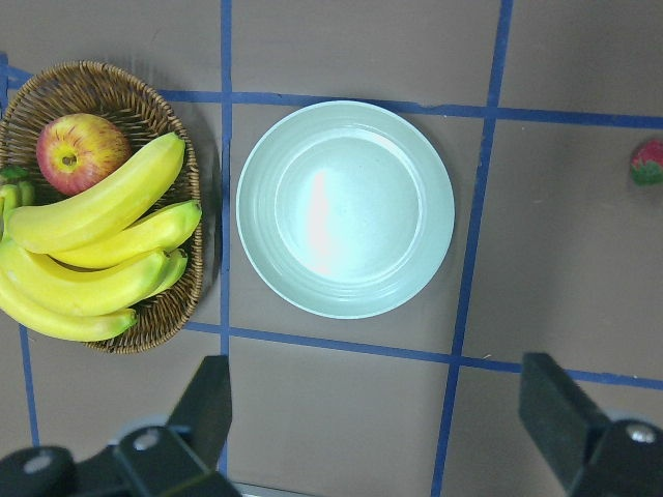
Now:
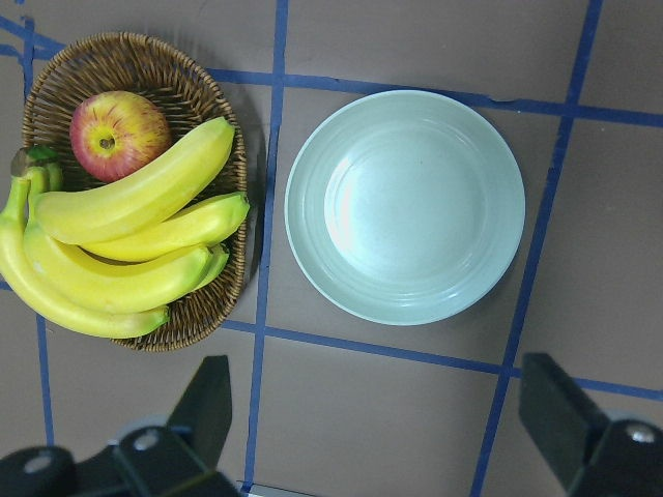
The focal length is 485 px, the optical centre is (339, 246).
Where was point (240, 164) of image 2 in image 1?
[193, 174]
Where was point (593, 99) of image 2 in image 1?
[511, 101]
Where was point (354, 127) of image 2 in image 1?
[296, 137]
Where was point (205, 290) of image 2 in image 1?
[170, 294]
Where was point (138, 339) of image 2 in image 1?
[110, 341]
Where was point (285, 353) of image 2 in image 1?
[249, 352]
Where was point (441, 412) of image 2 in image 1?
[398, 402]
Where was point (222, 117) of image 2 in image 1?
[173, 132]
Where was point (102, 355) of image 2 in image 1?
[80, 361]
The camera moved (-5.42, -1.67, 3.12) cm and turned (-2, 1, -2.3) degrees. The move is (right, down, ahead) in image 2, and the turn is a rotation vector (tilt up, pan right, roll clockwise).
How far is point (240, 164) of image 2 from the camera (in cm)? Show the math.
Same point in image 1: (193, 174)
Lens distortion: small
With the camera's turn undone = (193, 174) rotated by (2, -1, 2.3) degrees = (186, 150)
Disparity in x = 186 - 240 = -54 px
Pixels from centre = 186 - 339 = -153 px
Depth = (focal length · move right - pixels from centre · move ahead) / disparity = (485 · (-5.42) - (-153) · 3.12) / (-54) = (-2628.7 - (-477.36)) / (-54) = -2151.34 / (-54) = 39.8 cm
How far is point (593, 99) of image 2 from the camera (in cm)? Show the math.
Same point in image 1: (511, 101)
Lens distortion: small
With the camera's turn undone = (511, 101) rotated by (2, -1, 2.3) degrees = (509, 90)
Disparity in x = 509 - 593 = -84 px
Pixels from centre = 509 - 339 = 170 px
Depth = (focal length · move right - pixels from centre · move ahead) / disparity = (485 · (-5.42) - 170 · 3.12) / (-84) = (-2628.7 - 530.4) / (-84) = -3159.1 / (-84) = 37.6 cm
